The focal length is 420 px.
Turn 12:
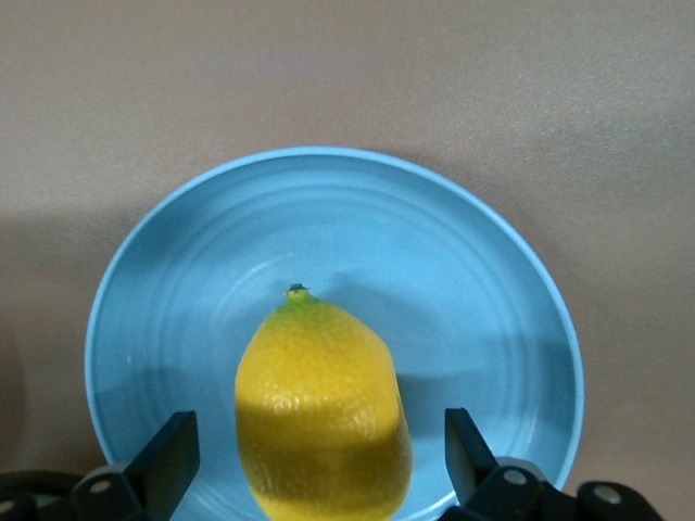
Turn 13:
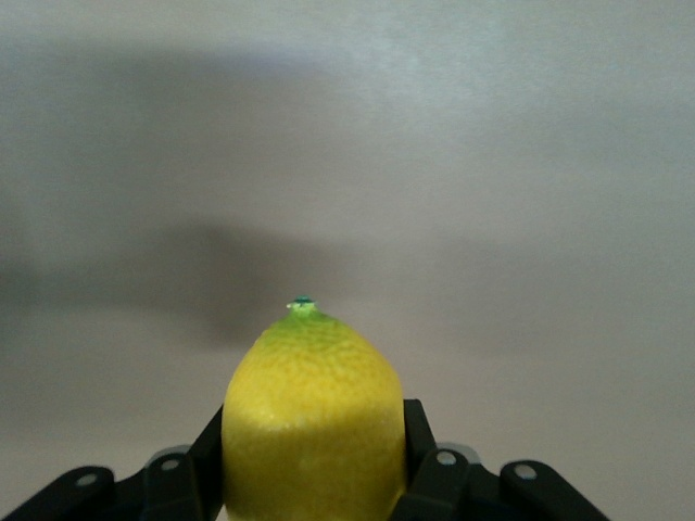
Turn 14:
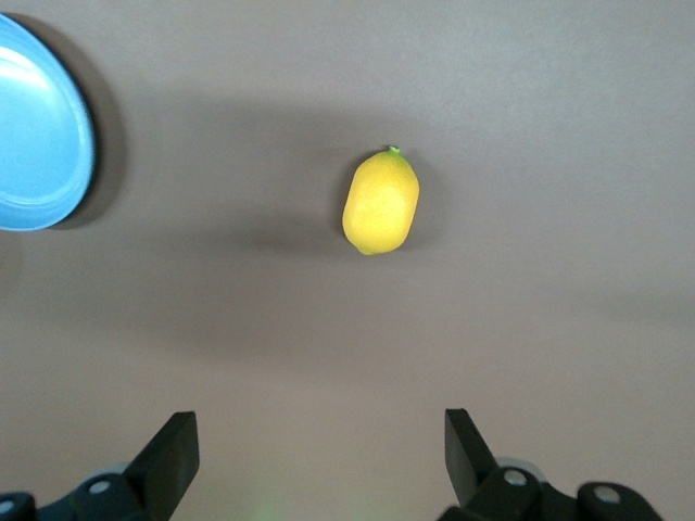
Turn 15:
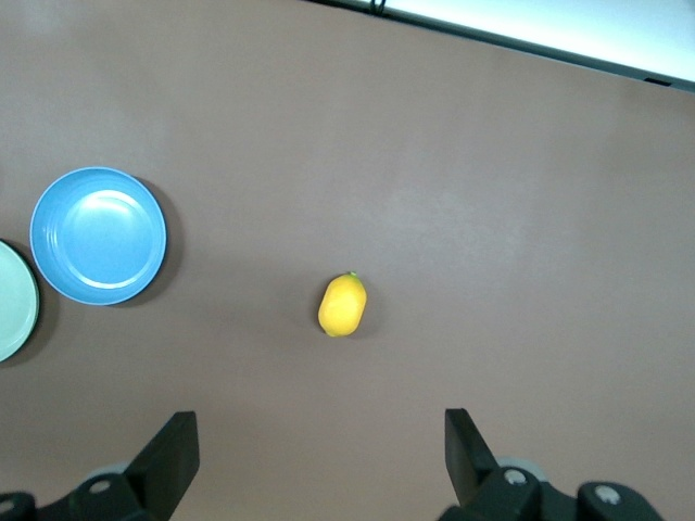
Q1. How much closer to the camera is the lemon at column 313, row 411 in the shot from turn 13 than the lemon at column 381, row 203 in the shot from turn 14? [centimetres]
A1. 21 cm

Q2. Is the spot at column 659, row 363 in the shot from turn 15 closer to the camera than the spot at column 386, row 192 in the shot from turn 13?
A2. nope

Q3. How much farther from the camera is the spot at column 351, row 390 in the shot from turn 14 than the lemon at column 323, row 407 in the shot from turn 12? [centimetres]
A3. 34 cm

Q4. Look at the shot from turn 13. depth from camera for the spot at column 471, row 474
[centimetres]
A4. 11 cm

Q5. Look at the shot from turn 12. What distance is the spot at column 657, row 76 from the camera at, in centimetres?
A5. 15 cm

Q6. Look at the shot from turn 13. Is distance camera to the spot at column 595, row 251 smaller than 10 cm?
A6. nope

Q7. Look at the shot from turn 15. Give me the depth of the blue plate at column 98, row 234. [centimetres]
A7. 62 cm

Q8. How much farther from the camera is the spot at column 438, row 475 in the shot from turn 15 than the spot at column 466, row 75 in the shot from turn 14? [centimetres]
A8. 28 cm

